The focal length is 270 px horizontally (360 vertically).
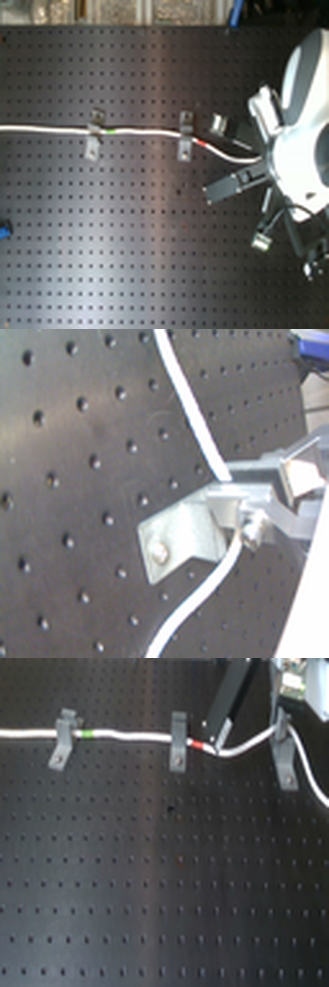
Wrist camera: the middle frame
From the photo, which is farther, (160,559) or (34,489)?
(160,559)

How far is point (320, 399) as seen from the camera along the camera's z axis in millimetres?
942

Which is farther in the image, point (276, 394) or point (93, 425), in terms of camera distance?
point (276, 394)

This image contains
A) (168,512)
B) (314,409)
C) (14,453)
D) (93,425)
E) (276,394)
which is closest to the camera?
(14,453)

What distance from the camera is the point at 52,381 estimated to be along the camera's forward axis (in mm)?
130

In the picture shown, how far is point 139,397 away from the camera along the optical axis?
6.39 inches

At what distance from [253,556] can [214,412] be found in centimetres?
10.7

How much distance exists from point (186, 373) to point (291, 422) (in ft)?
0.545

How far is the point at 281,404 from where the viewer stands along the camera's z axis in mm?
271

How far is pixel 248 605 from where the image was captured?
0.229 m

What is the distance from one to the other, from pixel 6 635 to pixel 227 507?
12.3cm

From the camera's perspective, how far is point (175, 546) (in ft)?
0.573

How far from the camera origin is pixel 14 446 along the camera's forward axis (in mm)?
118

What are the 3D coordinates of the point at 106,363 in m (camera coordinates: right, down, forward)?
(-0.032, -0.057, 0.148)

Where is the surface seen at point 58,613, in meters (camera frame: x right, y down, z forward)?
(-0.055, 0.048, 0.130)

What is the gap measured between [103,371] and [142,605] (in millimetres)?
108

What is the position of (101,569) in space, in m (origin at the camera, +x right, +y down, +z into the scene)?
(-0.034, 0.032, 0.146)

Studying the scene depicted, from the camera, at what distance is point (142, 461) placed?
0.535 feet

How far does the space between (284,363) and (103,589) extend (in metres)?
0.268

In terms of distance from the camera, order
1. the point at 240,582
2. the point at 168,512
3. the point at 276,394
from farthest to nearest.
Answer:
the point at 276,394 > the point at 240,582 > the point at 168,512

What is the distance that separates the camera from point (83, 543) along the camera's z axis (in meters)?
0.140

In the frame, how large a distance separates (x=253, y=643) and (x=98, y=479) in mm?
192

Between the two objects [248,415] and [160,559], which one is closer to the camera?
[160,559]
